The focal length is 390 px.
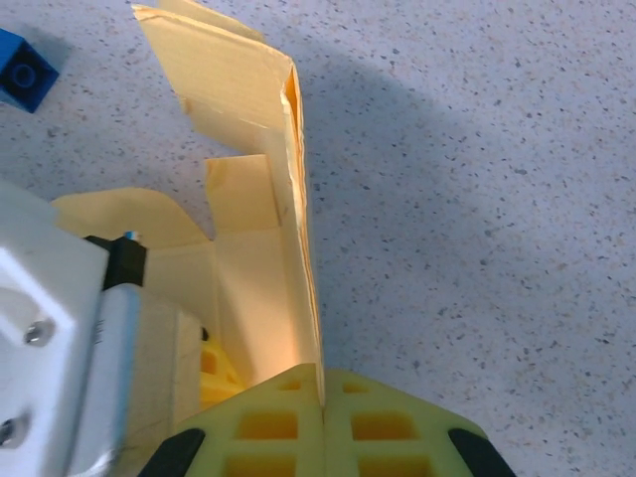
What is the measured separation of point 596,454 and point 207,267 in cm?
22.1

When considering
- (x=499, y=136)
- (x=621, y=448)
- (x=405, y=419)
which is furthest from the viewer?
(x=499, y=136)

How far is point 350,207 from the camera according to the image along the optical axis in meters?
0.225

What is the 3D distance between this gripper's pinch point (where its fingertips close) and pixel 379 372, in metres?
0.119

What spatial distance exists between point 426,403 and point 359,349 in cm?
13.6

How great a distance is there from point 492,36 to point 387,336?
0.205m

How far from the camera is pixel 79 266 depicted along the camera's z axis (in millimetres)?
91

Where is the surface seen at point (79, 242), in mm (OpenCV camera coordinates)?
(-59, 0, 95)

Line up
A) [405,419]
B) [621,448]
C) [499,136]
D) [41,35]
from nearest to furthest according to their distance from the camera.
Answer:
[405,419] → [621,448] → [499,136] → [41,35]

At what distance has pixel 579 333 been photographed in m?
0.207

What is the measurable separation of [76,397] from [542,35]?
31.0 cm

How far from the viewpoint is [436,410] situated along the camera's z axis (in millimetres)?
69

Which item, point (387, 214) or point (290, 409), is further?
point (387, 214)

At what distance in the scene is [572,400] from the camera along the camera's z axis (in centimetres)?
19.9

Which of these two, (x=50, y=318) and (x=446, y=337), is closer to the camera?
(x=50, y=318)

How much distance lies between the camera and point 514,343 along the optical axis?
206 millimetres

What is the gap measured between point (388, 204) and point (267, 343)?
10.2cm

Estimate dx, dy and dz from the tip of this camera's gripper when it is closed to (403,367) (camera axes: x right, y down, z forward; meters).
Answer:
(0.043, 0.031, 0.110)

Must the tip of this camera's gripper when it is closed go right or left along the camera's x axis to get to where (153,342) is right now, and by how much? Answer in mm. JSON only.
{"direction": "left", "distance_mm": 40}

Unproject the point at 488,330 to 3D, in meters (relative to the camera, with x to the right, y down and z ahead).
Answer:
(0.091, 0.047, 0.207)

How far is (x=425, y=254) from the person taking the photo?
0.218 metres

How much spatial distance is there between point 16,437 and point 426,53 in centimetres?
26.9

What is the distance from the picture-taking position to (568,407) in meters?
0.198

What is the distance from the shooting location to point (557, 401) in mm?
199

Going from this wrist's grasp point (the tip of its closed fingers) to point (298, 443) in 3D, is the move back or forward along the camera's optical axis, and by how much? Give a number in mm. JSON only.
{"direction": "back", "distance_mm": 33}

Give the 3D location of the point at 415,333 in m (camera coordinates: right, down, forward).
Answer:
(0.051, 0.048, 0.207)

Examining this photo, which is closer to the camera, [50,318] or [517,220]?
[50,318]
